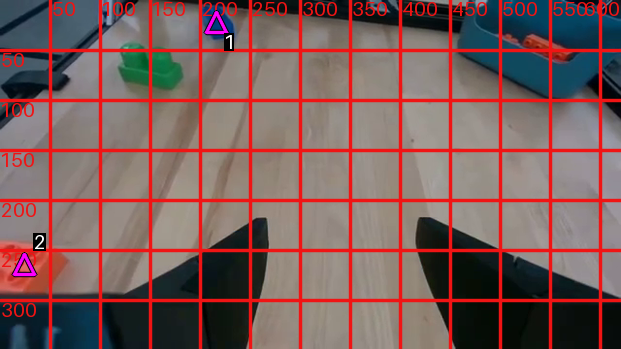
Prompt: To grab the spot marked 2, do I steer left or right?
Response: left

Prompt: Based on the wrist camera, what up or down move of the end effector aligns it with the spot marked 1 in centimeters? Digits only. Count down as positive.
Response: -10.5

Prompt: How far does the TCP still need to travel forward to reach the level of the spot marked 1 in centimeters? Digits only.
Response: 40.0

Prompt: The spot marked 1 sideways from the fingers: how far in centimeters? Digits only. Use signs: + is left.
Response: +14.9

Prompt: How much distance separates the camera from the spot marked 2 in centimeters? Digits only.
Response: 20.3

